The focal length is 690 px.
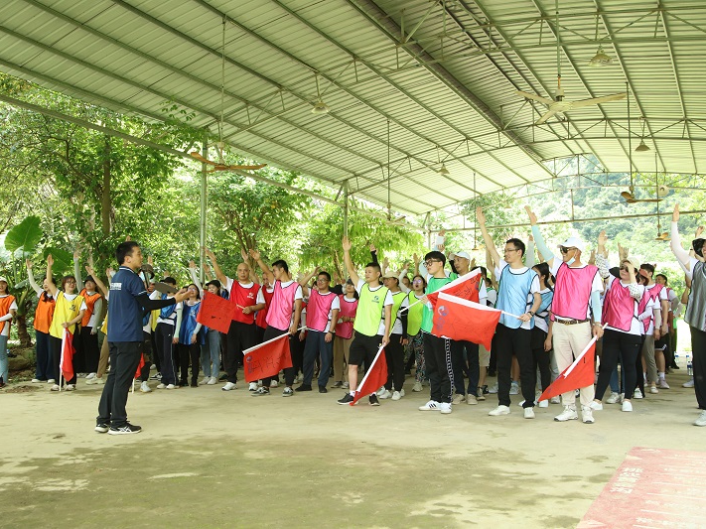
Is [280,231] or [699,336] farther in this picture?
[280,231]

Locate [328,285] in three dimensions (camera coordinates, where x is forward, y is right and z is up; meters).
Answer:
(8.54, -0.31, -0.26)

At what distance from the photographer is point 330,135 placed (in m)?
17.4

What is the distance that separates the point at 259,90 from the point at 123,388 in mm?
9311

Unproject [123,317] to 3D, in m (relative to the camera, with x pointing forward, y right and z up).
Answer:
(5.83, -1.94, -0.44)

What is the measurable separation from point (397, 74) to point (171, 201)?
6.26m

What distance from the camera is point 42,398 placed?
311 inches

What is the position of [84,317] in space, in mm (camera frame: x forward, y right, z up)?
(9287, -3604, -708)

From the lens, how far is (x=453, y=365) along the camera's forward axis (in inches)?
281

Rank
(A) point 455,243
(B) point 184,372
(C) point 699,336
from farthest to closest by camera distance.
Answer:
(A) point 455,243, (B) point 184,372, (C) point 699,336

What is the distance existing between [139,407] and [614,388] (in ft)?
16.8

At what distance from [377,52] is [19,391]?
8236mm

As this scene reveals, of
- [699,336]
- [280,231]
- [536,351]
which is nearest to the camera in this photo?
[699,336]

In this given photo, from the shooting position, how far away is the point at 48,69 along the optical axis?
1094 cm

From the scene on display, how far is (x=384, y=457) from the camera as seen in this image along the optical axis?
4.78 meters

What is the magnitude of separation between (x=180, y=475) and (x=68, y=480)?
2.14ft

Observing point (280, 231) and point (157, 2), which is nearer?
point (157, 2)

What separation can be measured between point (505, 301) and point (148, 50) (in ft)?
25.2

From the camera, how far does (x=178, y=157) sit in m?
13.7

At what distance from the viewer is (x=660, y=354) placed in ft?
29.3

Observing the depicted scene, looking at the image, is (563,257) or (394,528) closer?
(394,528)

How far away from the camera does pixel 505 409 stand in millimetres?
6603

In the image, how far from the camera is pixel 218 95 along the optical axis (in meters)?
13.5
